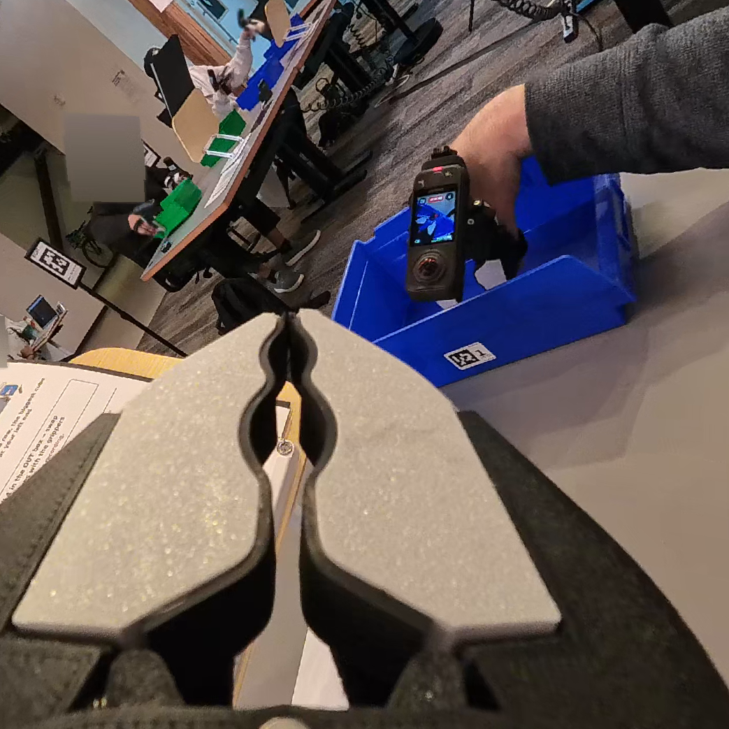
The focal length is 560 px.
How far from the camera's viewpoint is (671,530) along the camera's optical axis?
0.387 metres

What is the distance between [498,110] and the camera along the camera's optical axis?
18.85 inches

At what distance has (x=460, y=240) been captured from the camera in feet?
1.500

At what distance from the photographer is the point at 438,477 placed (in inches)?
3.30

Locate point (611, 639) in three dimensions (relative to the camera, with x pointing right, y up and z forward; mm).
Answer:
(26, -30, 66)

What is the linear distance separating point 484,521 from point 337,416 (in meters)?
0.029

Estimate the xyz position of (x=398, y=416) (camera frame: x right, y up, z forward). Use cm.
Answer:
(0.5, -0.9, 9.5)

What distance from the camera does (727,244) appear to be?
48.6cm

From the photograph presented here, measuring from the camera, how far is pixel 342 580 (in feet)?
0.224

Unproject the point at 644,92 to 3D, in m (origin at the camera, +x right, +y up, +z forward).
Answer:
(0.193, 0.193, 0.432)

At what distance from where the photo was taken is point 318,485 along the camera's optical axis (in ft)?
0.263

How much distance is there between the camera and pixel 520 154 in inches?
19.33

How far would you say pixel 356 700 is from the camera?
0.446m
